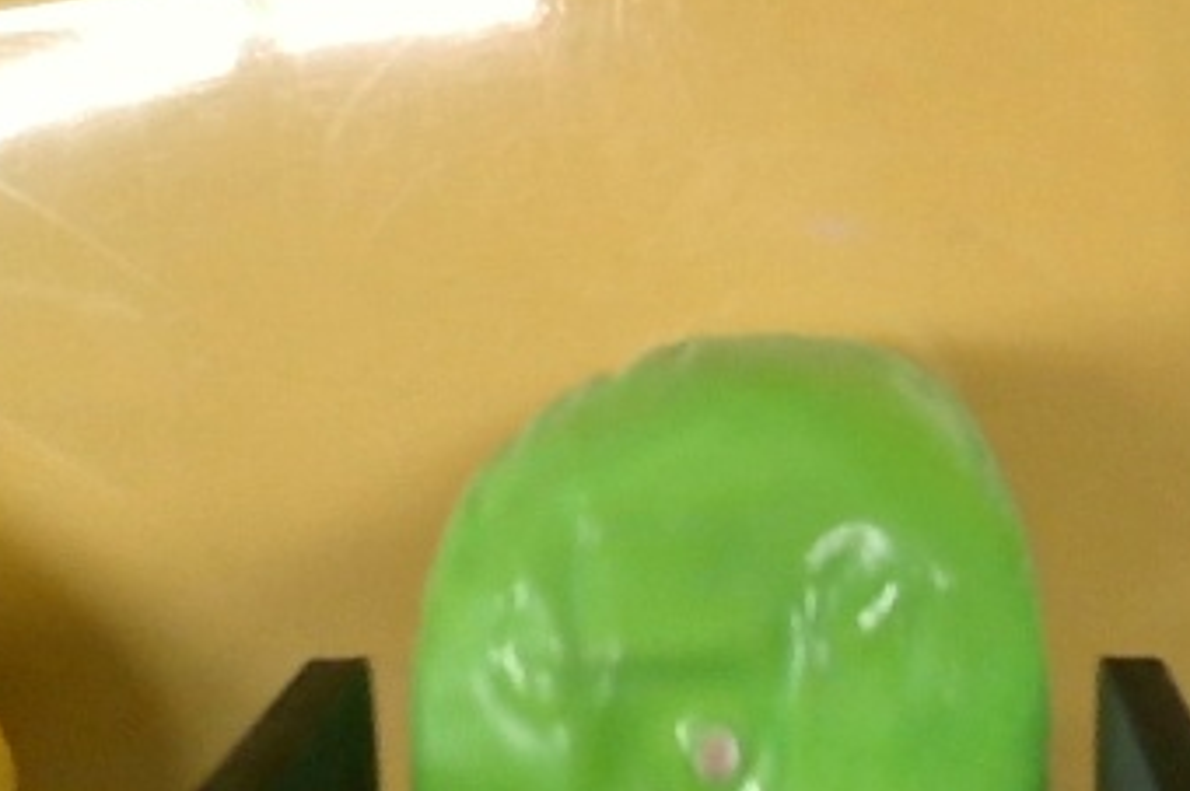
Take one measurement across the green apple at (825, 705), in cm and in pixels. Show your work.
Real size: about 6.0 cm
Endpoints: (414, 705), (1048, 705)
Size in the image = 1048 - 414 = 634 px
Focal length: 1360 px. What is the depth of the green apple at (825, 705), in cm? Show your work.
Distance = focal length * real size / size in the image = 1360 * 6.0 / 634 = 12.9 cm
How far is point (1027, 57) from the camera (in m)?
0.18
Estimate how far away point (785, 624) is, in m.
0.12
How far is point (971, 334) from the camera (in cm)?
18.0
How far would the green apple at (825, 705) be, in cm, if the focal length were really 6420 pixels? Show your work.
Distance = focal length * real size / size in the image = 6420 * 6.0 / 634 = 60.8 cm
